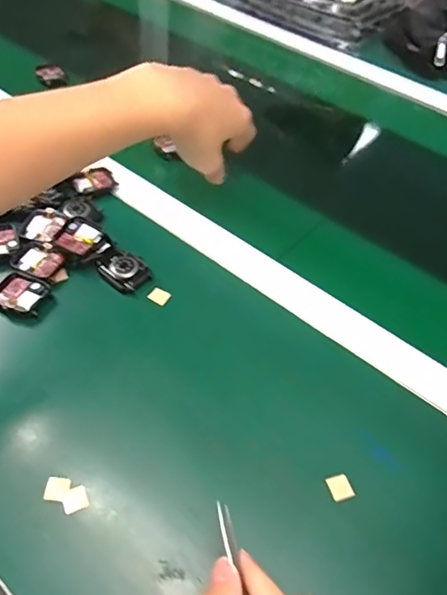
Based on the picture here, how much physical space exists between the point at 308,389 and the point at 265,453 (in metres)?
0.066

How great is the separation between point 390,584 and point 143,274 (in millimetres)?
310

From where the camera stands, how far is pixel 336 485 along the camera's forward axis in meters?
0.338

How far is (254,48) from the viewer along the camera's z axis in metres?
0.924

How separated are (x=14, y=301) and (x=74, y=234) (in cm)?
8.3

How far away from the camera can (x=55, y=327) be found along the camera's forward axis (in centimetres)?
42.6

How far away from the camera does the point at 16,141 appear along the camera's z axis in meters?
0.315

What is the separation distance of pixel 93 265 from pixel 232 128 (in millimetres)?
177

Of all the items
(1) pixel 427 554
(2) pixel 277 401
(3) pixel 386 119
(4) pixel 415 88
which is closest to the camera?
(1) pixel 427 554

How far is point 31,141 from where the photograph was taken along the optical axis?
32.1 cm

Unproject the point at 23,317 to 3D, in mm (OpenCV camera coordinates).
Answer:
(-169, 17, 407)

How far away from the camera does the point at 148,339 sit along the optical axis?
435 millimetres

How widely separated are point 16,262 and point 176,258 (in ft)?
0.475

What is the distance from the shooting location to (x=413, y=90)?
0.746m

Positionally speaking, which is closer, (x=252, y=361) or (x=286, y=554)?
(x=286, y=554)

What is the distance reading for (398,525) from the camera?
1.137 ft

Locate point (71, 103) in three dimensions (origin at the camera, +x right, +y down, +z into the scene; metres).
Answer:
(-0.106, -0.135, 0.348)

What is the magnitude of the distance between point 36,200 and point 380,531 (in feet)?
1.383

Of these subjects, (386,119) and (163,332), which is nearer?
(163,332)

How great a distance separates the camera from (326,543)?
358mm

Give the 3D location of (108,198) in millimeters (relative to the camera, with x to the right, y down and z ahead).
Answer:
(-120, -102, 513)

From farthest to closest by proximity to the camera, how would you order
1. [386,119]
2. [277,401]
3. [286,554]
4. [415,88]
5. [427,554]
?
[386,119] → [415,88] → [277,401] → [286,554] → [427,554]

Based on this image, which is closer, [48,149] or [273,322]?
[48,149]
